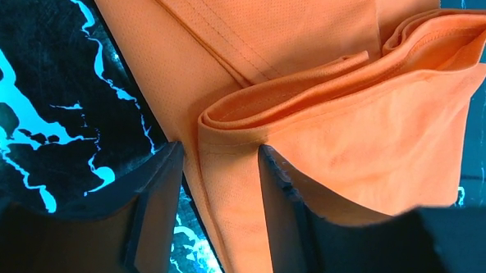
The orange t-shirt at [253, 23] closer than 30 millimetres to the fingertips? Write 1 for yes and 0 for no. 0
